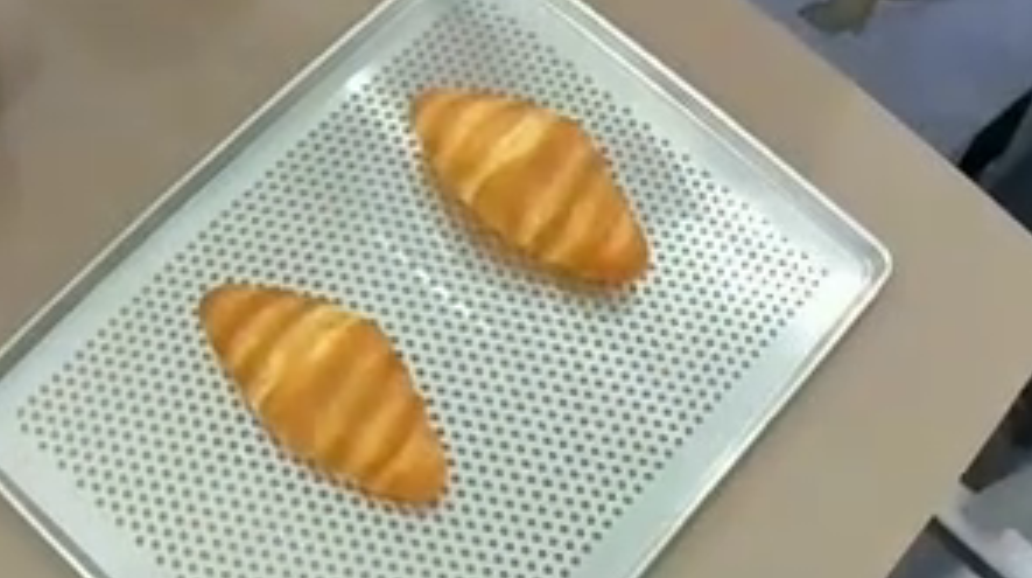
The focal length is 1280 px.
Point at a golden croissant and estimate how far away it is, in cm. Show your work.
Position in the image: (529, 173)
Endpoints: (436, 91), (639, 273)
Size in pixels = √((639 − 436)² + (273 − 91)²) = 273 px
Physical size ≈ 14.1 cm
Distance from the camera = focal length × physical size ÷ size in pixels = 1280 × 14.1 ÷ 273 = 66.1 cm
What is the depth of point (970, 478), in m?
1.615
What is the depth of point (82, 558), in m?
0.590
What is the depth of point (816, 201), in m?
0.666
